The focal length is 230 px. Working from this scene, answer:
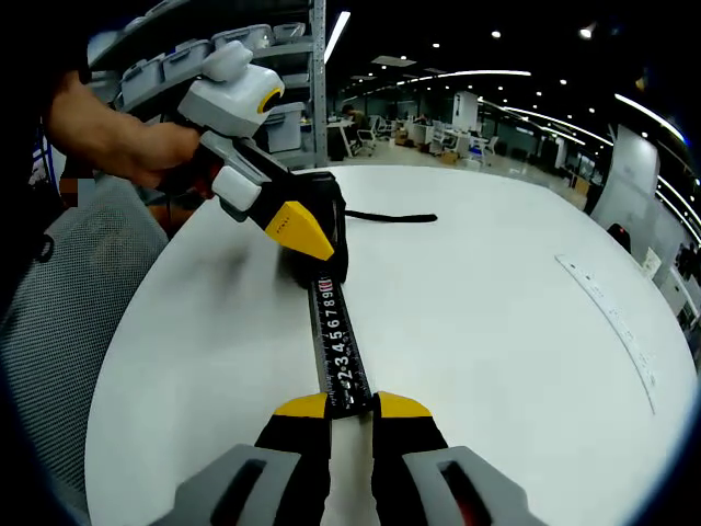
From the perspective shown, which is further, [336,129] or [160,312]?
[336,129]

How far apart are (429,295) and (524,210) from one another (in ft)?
1.228

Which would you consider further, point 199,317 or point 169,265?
point 169,265

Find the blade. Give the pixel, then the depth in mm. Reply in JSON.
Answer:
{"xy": [336, 341], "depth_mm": 139}

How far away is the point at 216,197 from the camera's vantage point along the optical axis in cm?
42.3

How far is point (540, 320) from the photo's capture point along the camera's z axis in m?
0.168

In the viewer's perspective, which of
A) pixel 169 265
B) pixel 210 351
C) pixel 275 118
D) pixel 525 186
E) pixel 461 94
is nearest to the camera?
pixel 210 351

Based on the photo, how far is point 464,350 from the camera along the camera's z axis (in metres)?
0.153

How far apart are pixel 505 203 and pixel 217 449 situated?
568mm

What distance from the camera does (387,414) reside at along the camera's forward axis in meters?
0.083

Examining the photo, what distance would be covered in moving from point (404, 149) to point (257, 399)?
17.351 feet

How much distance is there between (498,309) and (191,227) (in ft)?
1.473

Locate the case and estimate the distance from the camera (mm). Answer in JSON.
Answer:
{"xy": [326, 225], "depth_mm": 181}

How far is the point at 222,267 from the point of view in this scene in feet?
0.755

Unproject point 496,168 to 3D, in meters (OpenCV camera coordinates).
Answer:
(2.765, -2.165, 3.514)

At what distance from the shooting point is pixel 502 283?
208mm

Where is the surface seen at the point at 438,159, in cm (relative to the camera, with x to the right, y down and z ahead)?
(165.2, -235.7, 390.6)

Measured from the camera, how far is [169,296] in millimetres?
193

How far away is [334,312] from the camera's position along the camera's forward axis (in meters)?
0.159
